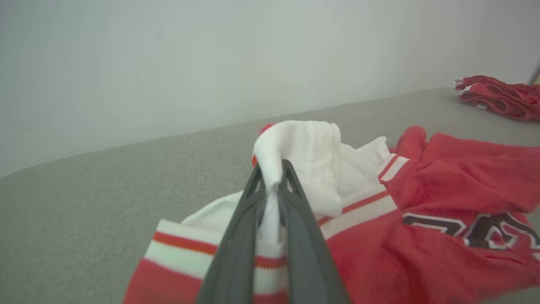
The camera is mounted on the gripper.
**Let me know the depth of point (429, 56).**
Approx. 63.3 centimeters.

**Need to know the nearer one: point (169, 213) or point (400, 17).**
Point (169, 213).

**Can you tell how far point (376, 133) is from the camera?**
Approx. 30.9 centimeters.

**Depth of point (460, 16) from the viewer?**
Approx. 58.3 centimeters.

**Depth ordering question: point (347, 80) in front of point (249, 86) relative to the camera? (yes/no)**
No.

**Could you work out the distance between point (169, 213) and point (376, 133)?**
Approx. 29.9 centimeters.

